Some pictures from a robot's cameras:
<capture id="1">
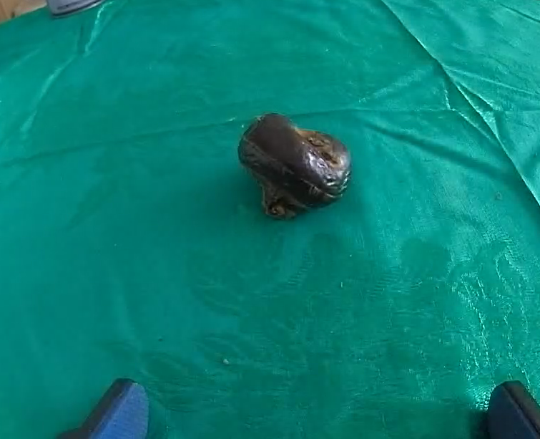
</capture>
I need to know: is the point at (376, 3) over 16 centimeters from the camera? yes
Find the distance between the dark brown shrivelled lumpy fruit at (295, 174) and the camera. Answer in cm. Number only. 13.8
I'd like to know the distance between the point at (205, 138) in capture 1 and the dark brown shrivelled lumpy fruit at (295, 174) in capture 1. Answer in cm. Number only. 6.9
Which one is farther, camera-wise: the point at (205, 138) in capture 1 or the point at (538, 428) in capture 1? point at (205, 138) in capture 1
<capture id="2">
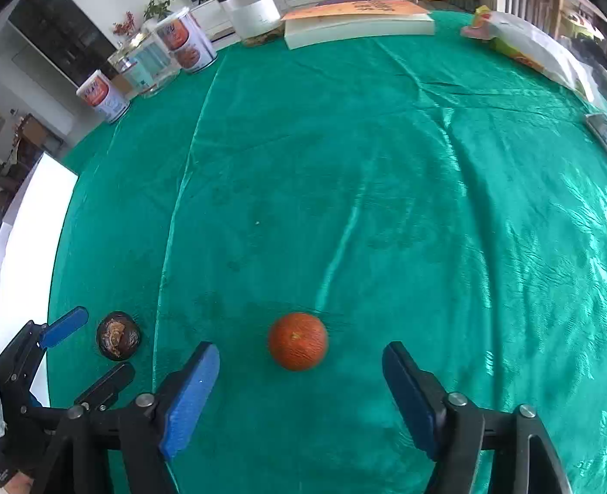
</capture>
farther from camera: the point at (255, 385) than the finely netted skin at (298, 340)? yes
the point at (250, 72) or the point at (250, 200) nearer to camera point at (250, 200)
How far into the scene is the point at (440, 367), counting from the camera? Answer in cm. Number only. 12.1
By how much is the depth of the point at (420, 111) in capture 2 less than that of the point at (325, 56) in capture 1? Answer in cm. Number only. 4.6
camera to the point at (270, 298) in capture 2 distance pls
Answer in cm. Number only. 16.4
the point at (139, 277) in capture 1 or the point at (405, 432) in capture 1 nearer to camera point at (405, 432) in capture 1
